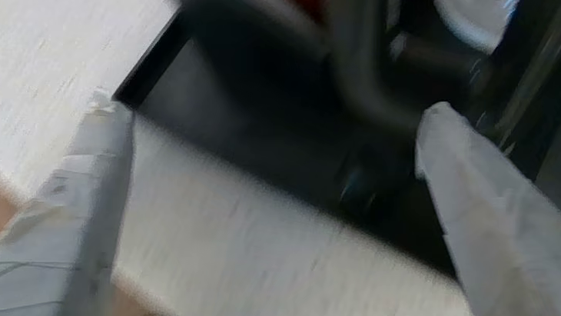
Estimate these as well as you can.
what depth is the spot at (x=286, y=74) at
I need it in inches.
10.8 in or so.
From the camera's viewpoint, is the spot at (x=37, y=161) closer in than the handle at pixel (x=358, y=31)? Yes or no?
No
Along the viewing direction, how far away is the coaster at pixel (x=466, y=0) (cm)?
I'd estimate 27.9 cm.
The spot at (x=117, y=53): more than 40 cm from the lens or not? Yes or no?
No
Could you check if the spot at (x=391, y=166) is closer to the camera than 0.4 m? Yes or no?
Yes
